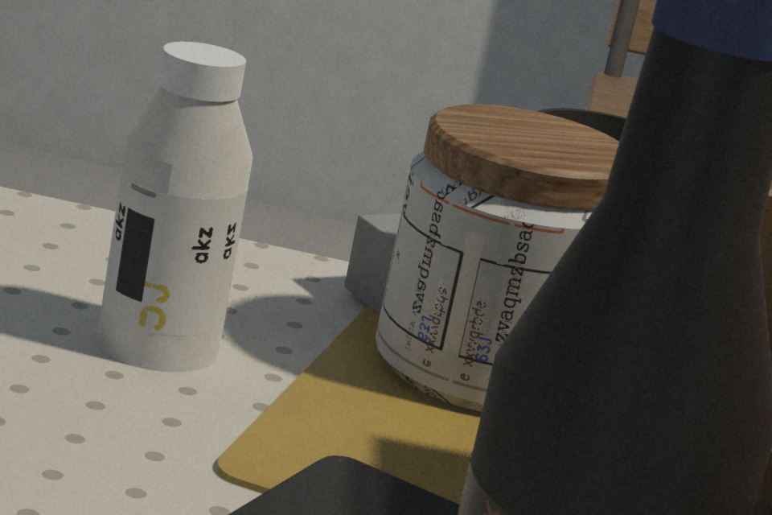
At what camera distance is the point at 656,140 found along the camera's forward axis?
34.3 cm

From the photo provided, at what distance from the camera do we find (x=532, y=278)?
0.655 metres

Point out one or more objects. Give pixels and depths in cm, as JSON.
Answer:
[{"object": "bottle", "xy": [178, 215], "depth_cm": 64.3}]

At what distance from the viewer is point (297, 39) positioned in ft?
10.561

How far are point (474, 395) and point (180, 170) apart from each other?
0.456 feet

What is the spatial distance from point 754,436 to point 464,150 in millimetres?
311

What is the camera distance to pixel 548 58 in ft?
10.374

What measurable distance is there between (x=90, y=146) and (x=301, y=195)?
40.8 cm

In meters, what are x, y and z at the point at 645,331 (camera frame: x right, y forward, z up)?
(0.050, 0.345, -0.014)

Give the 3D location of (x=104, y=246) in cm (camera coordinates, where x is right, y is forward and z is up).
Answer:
(-12.1, 77.0, 0.5)

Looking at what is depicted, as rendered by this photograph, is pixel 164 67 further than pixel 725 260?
Yes

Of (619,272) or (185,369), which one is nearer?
(619,272)

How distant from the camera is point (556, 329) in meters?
0.355

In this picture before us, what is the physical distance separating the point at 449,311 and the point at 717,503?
315 mm

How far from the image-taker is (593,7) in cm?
312.2

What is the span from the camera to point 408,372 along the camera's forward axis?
0.682m

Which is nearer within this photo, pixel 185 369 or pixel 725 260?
pixel 725 260

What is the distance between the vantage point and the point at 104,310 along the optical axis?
0.670 meters
